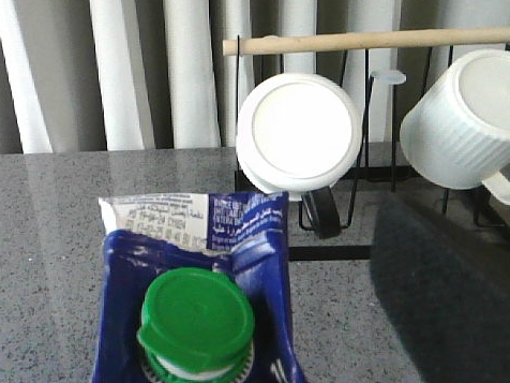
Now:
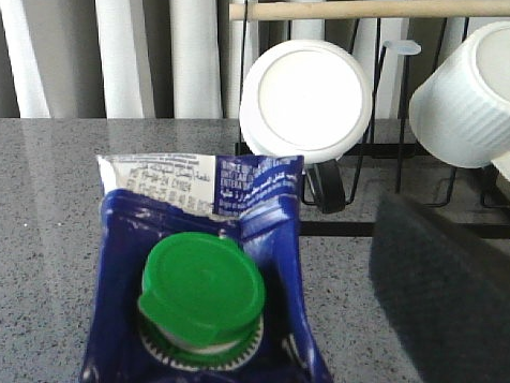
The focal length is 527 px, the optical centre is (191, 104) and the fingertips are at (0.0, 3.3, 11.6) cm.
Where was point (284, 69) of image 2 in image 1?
[276, 101]
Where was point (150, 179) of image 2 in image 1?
[147, 219]
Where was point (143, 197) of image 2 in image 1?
[141, 236]
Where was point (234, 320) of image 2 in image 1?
[226, 347]
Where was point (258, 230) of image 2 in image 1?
[248, 263]
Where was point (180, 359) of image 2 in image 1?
out of view
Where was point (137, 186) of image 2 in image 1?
[136, 226]
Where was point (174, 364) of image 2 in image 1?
out of view
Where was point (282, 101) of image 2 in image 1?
[275, 132]
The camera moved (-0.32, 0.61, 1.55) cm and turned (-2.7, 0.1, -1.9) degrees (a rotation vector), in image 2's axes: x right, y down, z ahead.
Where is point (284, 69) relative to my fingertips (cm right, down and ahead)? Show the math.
Match in image 1: (276, 101)
Lens distortion: small
Without the rotation = (276, 101) rotated by (2.7, -0.1, 1.9) degrees = (276, 79)
Disparity in y = 79 − 69 = 10 px
Pixels from centre = 79 − 104 = -25 px
Depth = (focal length × move down − pixels from centre × move ahead) ÷ disparity = (527 × 0.61 − (-25) × 1.55) ÷ 10 = (321.47 − (-38.75)) ÷ 10 = 360.22 ÷ 10 = 36.0 cm
Right of the camera = (x − centre x) × depth ÷ focal length = (284 − 191) × 36.0 ÷ 527 = 6.4 cm
Down from the camera = (y − centre y) × depth ÷ focal length = (69 − 104) × 36.0 ÷ 527 = -2.4 cm
Offset = (right, down, depth) − fingertips = (6.4, -2.4, 36.0) − (0.0, 3.3, 11.6) = (6.4, -5.7, 24.4) cm
Between the fingers? no
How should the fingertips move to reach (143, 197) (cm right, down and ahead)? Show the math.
Match in image 1: (141, 236)
Lens distortion: small
Without the rotation = (141, 236) rotated by (2.7, -0.1, 1.9) degrees = (137, 208)
Disparity in y = 208 − 197 = 11 px
Pixels from centre = 208 − 104 = 104 px
Depth = (focal length × move down − pixels from centre × move ahead) ÷ disparity = (527 × 0.61 − 104 × 1.55) ÷ 11 = (321.47 − 161.2) ÷ 11 = 160.27 ÷ 11 = 14.6 cm
Right of the camera = (x − centre x) × depth ÷ focal length = (143 − 191) × 14.6 ÷ 527 = -1.3 cm
Down from the camera = (y − centre y) × depth ÷ focal length = (197 − 104) × 14.6 ÷ 527 = 2.6 cm
Offset = (right, down, depth) − fingertips = (-1.3, 2.6, 14.6) − (0.0, 3.3, 11.6) = (-1.3, -0.7, 3.0) cm
Between the fingers? no
